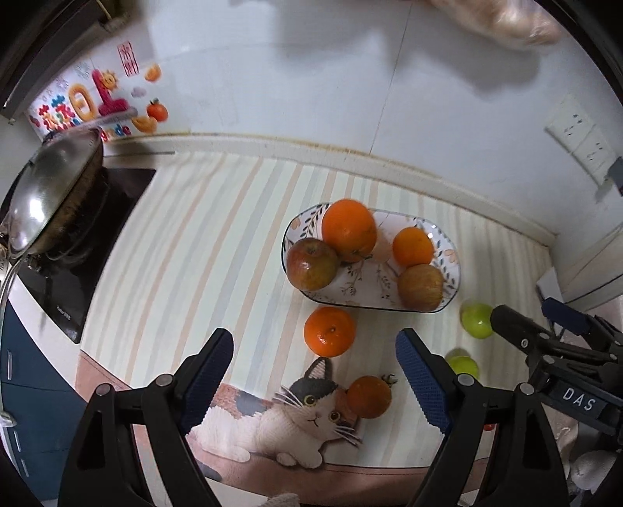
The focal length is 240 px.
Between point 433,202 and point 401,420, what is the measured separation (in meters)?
0.386

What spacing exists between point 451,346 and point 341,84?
428 mm

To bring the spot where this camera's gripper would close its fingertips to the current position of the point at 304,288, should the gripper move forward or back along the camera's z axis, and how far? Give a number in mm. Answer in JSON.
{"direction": "forward", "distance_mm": 156}

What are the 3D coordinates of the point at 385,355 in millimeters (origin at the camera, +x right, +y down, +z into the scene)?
(101, 127, 304)

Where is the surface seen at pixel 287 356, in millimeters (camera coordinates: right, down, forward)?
(-34, 121, 299)

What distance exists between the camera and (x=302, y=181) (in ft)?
1.364

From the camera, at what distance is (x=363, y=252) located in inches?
11.86

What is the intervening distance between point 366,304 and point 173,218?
13.96 inches

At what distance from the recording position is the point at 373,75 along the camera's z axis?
0.250m

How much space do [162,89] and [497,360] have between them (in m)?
0.789

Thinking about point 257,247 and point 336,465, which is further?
point 257,247

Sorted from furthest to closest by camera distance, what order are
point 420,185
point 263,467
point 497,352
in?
point 420,185
point 497,352
point 263,467

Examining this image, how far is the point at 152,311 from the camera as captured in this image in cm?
30.7

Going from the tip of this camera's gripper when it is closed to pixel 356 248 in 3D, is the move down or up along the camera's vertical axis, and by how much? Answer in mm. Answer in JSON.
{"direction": "up", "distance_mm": 55}

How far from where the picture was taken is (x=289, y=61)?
253mm

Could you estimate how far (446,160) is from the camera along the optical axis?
1.145 feet

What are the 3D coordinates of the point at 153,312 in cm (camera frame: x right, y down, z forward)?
(-24.7, 7.5, 30.6)

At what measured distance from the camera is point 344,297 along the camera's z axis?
1.046ft

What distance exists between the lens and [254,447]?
0.243m

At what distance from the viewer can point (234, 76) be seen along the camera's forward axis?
282 millimetres

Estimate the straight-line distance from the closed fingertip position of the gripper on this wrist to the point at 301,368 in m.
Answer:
0.192

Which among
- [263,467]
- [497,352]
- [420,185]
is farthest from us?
[420,185]

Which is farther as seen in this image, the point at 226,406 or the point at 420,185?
the point at 420,185

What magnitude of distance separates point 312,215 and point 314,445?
0.332 meters

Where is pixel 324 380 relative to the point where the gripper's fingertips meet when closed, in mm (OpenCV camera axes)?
(15, 118, 157)

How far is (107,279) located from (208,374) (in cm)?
41.0

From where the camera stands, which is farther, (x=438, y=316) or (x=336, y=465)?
(x=438, y=316)
